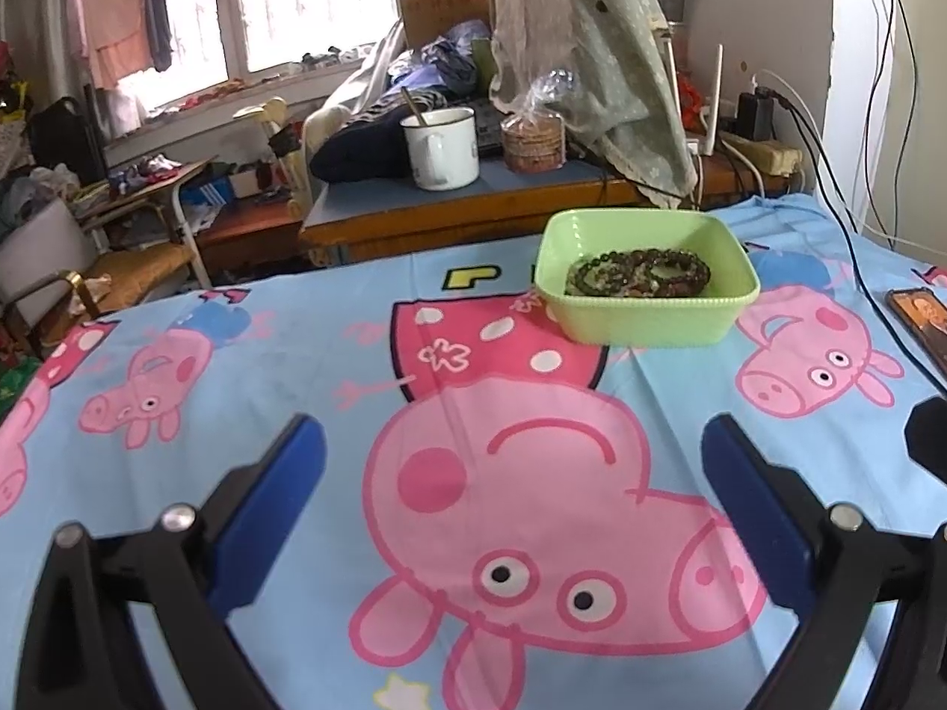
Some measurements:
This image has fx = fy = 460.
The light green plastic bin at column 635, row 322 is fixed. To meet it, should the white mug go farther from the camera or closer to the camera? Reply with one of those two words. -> closer
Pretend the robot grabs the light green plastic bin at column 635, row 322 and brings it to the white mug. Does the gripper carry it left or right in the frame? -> left
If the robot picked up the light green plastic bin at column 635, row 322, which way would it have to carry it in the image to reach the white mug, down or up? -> up
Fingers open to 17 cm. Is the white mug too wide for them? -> no
